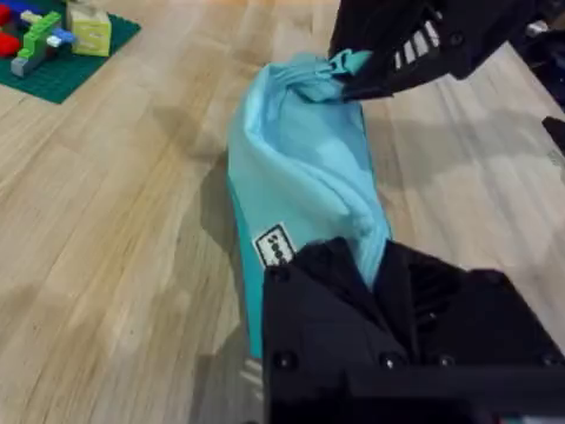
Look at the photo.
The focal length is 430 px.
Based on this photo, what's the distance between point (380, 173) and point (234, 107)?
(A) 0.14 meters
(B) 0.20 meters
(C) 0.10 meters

(A) 0.14 meters

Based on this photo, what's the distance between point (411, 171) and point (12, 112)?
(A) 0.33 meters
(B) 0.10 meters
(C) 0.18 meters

(A) 0.33 meters

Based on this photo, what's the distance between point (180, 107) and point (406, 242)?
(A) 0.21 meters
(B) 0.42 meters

(A) 0.21 meters

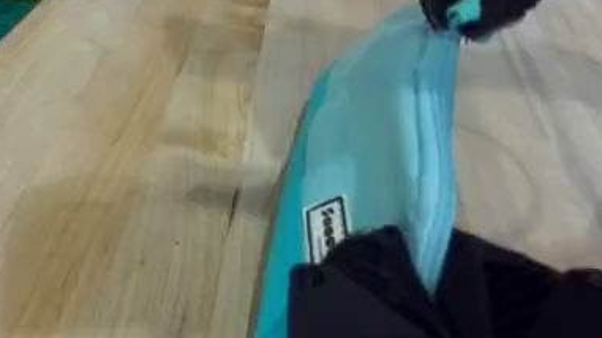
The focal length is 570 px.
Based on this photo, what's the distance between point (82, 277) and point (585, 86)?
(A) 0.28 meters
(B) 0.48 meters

(B) 0.48 meters

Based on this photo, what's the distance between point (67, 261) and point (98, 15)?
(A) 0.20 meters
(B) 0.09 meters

(A) 0.20 meters

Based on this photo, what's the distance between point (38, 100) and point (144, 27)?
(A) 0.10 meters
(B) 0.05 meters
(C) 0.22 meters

(A) 0.10 meters

